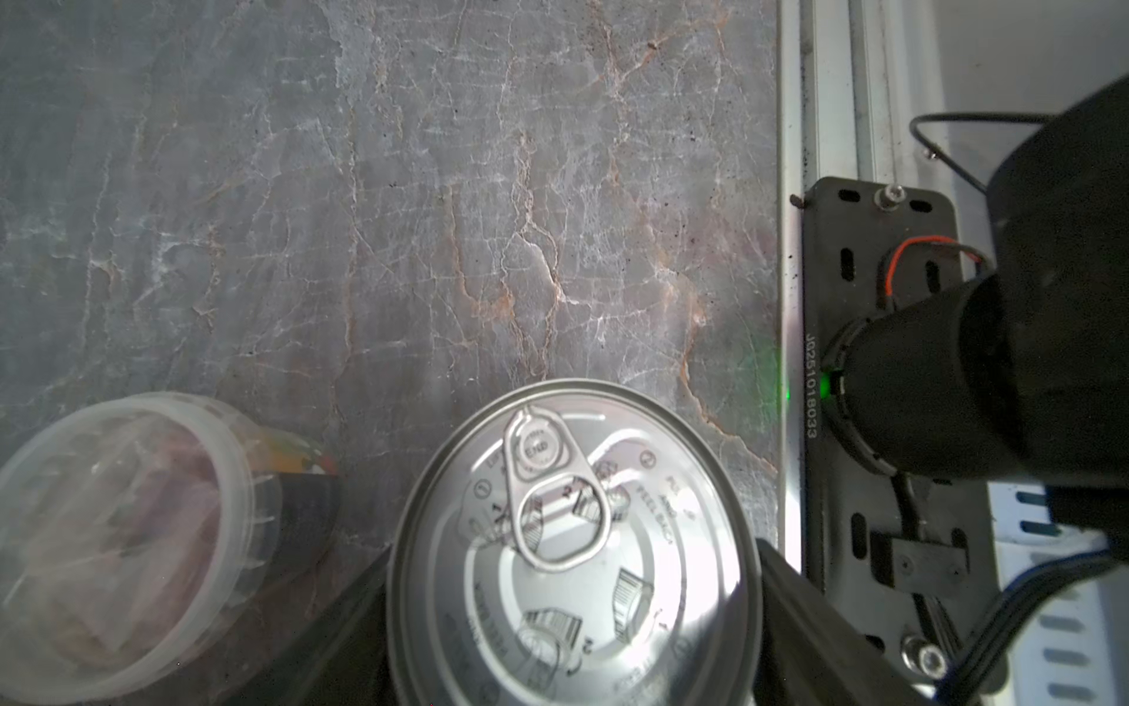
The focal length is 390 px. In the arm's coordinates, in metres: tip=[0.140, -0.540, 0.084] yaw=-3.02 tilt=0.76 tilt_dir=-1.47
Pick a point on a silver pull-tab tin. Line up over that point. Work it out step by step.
Silver pull-tab tin: at (569, 550)
Going straight down, the gripper lands at: (570, 565)
Gap right in the image ~ -0.001 m
Gap up in the image ~ 0.007 m
Image right, in the arm's axes = (cos(yaw), sin(yaw)) = (cos(-3.02), sin(-3.02)) = (-0.993, -0.121)
Image up, in the arm's axes = (-sin(yaw), cos(yaw)) = (0.121, -0.993)
Move = gap right * image right + gap up * image up = -0.001 * (-0.993, -0.121) + 0.007 * (0.121, -0.993) = (0.002, -0.007) m
New position = tip + move = (0.140, -0.540) + (0.002, -0.007) = (0.142, -0.547) m
Length of the move = sqrt(0.002**2 + (-0.007)**2) = 0.007 m
Already lined up (within 0.02 m)? 0.007 < 0.02, so yes
